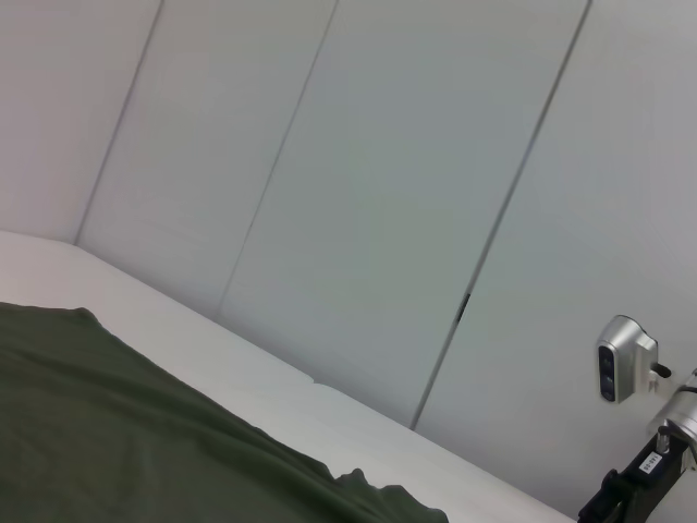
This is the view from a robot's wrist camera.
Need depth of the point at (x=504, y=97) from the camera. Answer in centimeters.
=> The point at (x=504, y=97) is at a depth of 91.7 cm.
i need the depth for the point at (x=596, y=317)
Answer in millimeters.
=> Along the camera's viewing axis, the point at (x=596, y=317) is 838 mm out.
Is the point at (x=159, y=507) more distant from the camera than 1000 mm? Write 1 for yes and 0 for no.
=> 0
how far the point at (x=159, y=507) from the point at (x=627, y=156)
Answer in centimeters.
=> Between the point at (x=159, y=507) and the point at (x=627, y=156), the distance is 69.4 cm.
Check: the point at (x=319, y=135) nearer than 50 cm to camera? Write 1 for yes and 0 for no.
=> 0
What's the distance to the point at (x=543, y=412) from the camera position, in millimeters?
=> The distance from the camera to the point at (x=543, y=412) is 850 mm.
